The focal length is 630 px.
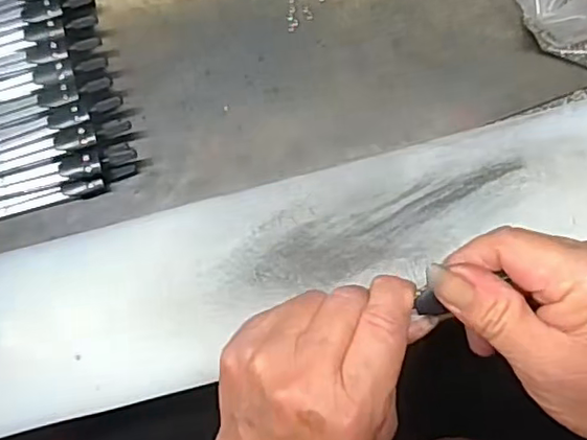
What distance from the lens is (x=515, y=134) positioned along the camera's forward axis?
1.121ft

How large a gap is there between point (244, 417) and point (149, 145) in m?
0.171

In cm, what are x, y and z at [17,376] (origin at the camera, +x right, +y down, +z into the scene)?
(-13.9, 7.9, 32.6)

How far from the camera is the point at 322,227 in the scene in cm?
33.7

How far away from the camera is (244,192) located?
345mm

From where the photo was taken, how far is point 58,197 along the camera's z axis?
1.141 feet

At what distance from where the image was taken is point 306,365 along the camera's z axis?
236 millimetres

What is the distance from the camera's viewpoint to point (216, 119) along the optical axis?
0.360 metres

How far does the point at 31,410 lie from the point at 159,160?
0.144 metres

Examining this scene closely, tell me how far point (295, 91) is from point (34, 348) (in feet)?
0.645

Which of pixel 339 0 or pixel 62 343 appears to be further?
pixel 339 0

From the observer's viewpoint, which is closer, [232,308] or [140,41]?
[232,308]

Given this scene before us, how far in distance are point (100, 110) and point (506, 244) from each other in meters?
0.226

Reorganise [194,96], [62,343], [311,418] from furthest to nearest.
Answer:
1. [194,96]
2. [62,343]
3. [311,418]

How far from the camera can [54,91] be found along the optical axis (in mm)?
349

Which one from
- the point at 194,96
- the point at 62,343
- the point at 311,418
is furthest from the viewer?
the point at 194,96

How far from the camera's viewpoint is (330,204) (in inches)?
13.36

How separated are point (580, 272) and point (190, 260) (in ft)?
0.640

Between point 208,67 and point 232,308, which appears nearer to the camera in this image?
point 232,308

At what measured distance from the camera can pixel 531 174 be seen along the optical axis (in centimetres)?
33.6

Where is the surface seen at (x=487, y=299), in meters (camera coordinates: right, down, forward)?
(0.073, 0.030, 0.239)

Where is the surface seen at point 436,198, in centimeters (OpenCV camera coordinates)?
(7.7, -1.2, 33.9)

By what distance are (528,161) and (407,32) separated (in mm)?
103
